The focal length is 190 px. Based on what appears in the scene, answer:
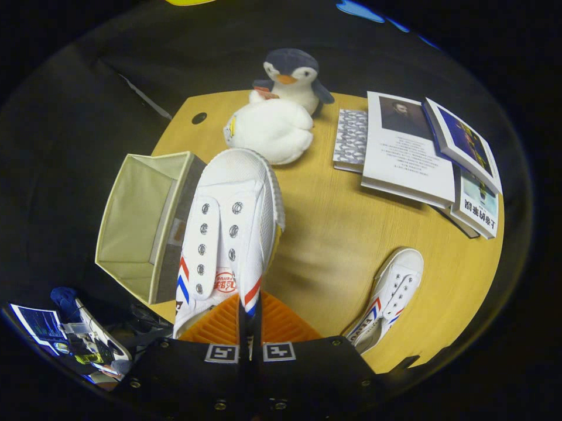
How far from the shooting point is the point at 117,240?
0.29m

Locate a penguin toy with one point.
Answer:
[291,73]

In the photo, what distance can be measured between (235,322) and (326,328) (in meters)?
0.29

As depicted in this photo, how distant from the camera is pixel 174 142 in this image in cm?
49.3

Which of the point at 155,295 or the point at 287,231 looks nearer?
the point at 155,295

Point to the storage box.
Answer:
(133,222)

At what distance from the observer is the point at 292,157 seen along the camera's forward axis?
328mm

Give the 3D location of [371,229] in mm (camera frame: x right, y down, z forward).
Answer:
(170, 38, 329)

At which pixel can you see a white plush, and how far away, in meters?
(274,131), 0.299 meters

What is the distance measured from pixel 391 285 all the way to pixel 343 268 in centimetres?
9.8

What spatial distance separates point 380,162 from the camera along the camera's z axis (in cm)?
26.2

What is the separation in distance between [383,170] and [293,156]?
155 millimetres

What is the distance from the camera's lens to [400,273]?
268 millimetres

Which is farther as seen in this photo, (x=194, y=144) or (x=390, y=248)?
(x=194, y=144)

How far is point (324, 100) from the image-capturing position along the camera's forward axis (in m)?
0.30

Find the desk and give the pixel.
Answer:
(338, 234)

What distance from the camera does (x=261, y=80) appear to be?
317mm

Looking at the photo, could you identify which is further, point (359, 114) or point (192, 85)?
point (192, 85)

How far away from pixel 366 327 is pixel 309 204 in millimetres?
281

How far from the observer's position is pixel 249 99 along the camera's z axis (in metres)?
0.31

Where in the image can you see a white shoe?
[230, 222]

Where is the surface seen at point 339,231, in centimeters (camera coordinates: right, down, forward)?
(10.7, 4.2, 33.9)
